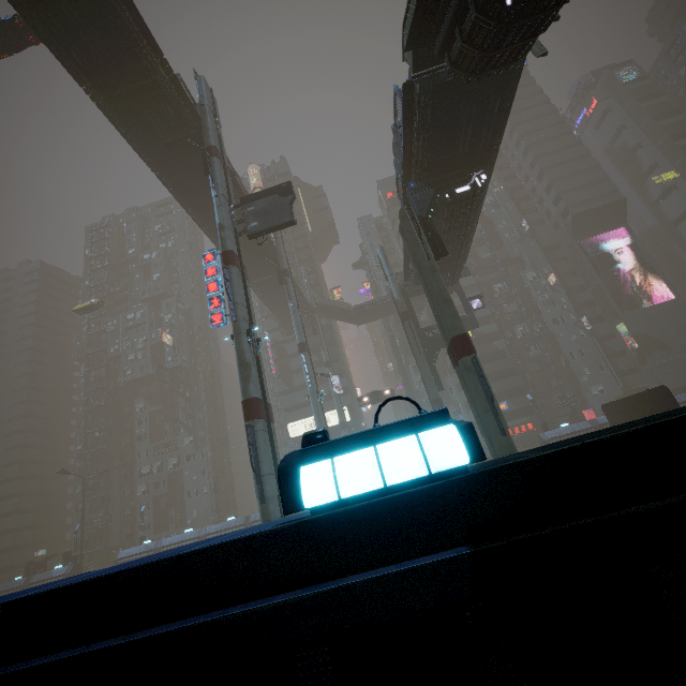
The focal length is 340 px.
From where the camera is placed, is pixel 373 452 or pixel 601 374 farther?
pixel 601 374

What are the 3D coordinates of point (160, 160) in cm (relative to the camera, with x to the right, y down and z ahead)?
(-1459, -1459, 2739)

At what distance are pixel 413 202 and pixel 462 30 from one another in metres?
8.22

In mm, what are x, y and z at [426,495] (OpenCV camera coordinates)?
(507, 932, 2094)

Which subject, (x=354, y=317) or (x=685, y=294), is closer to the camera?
(x=354, y=317)

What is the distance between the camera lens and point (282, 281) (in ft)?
125

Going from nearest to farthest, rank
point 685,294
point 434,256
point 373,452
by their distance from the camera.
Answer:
point 373,452 → point 434,256 → point 685,294

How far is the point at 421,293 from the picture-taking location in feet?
125

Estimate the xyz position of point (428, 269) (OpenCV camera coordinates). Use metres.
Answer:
(4.32, -3.72, 17.38)

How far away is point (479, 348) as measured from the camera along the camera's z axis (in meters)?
53.5

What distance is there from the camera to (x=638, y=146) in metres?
73.0

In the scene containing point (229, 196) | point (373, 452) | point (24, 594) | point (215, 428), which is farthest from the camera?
point (215, 428)

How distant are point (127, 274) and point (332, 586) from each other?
9113 centimetres

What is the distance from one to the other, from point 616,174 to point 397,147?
8771 cm

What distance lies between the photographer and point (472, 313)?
33719 millimetres

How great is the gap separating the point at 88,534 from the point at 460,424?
76382 millimetres

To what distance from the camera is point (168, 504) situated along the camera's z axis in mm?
59625

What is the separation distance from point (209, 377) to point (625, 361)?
244 feet

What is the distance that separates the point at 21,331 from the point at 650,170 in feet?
459

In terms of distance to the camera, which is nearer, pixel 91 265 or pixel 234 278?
pixel 234 278

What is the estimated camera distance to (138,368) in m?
64.8

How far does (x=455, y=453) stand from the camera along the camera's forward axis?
209 cm

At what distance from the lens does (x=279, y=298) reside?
50094mm
